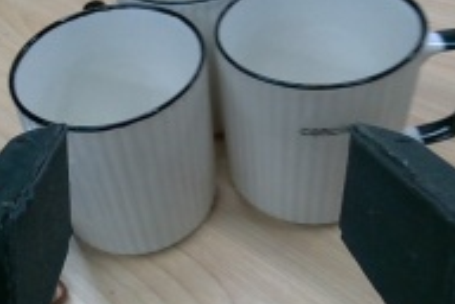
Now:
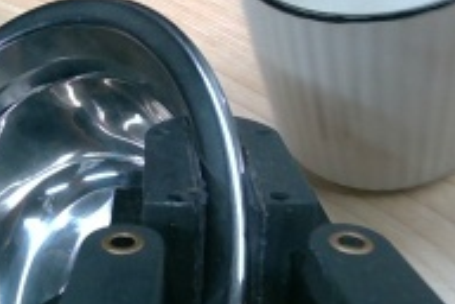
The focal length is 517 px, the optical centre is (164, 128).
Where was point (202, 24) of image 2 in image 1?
hidden
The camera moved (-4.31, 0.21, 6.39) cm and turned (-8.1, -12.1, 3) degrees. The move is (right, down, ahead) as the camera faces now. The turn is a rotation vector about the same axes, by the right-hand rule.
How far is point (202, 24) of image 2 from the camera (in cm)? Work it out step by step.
In image 1: hidden, so can't triangulate
Depth ~ 29.9 cm
